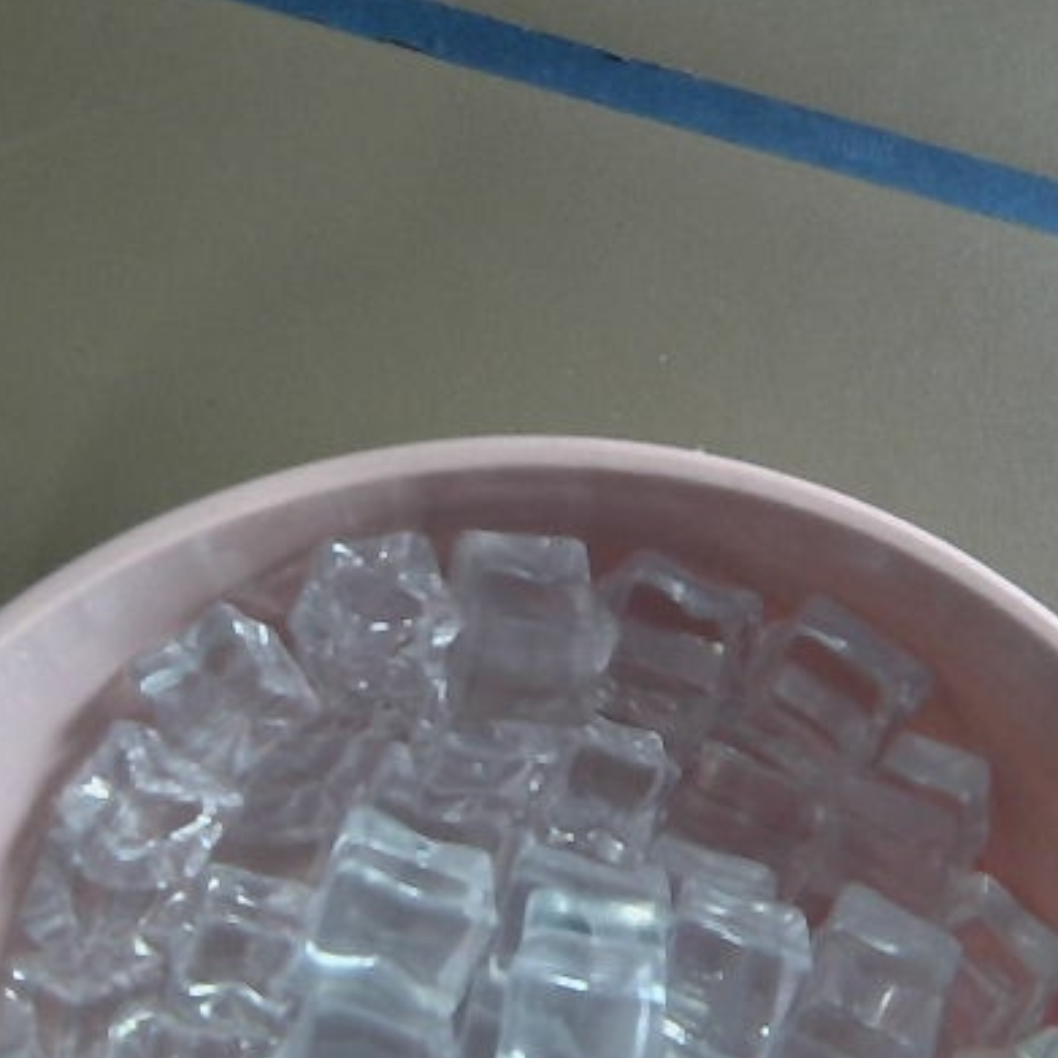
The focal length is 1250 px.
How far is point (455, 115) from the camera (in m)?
0.24
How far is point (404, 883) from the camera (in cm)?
19.1
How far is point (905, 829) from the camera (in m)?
0.20
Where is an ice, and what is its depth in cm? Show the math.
Position in the image: (580, 1024)
Edges: (506, 1002), (658, 1026)
Size in the image = sqrt((658 - 506)**2 + (1026 - 1002)**2) = 154 px
Physical size ~ 2.3 cm
Depth = focal length * physical size / size in the image = 1250 * 2.3 / 154 = 18.7 cm
